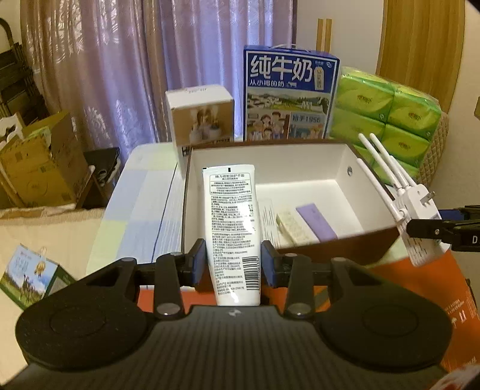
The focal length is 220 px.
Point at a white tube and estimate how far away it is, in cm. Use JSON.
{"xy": [232, 218], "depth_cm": 15.9}
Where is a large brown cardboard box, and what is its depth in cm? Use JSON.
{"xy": [45, 176], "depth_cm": 76.0}
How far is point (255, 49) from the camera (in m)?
0.422
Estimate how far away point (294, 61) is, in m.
0.431
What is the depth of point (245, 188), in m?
0.171
